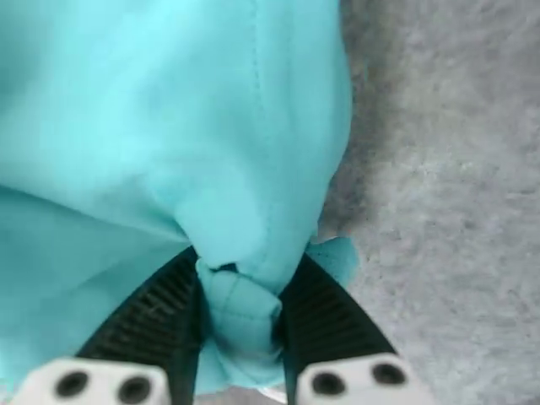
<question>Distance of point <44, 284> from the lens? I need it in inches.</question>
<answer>5.4</answer>
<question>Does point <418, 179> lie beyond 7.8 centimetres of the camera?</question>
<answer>yes</answer>
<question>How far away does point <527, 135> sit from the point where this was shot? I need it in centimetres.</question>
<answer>12.2</answer>
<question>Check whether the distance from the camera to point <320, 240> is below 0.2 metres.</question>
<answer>yes</answer>
